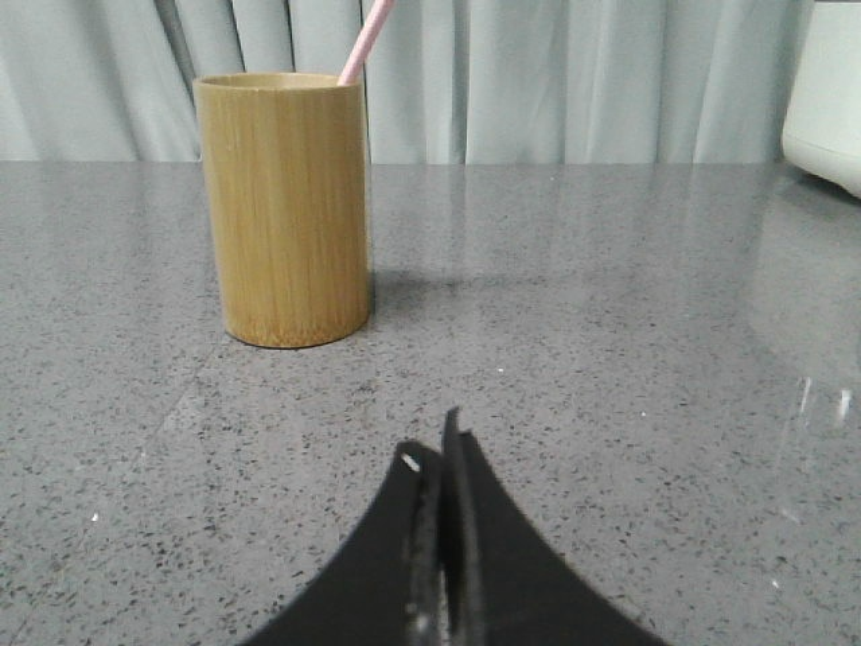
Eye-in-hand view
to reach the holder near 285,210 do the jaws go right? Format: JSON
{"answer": false}
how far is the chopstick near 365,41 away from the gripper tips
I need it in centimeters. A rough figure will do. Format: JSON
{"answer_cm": 26}
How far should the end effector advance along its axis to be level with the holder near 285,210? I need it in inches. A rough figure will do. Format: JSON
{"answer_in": 8}
